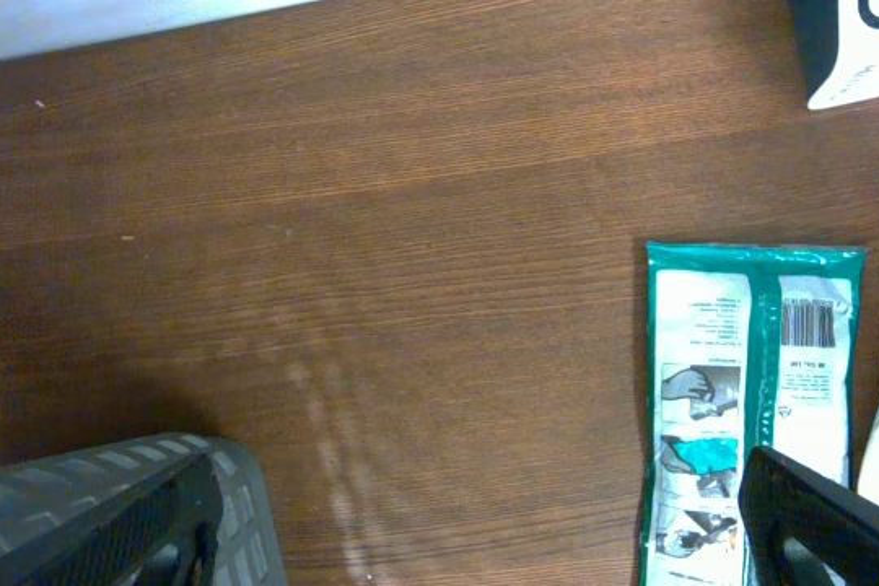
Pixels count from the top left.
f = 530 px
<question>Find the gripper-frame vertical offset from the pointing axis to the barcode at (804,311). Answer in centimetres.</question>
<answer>Down 9.0 centimetres</answer>
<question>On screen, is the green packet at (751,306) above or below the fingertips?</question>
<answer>Above</answer>
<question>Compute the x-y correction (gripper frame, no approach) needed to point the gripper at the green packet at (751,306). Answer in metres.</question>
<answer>Right 0.176 metres, down 0.087 metres</answer>
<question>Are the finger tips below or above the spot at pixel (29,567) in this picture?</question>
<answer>Above</answer>
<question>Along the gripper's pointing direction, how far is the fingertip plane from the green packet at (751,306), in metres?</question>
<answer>Around 0.236 metres</answer>
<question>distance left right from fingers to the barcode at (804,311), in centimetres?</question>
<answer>Right 21.1 centimetres</answer>
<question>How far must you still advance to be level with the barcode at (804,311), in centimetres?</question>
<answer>Around 23.4 centimetres</answer>
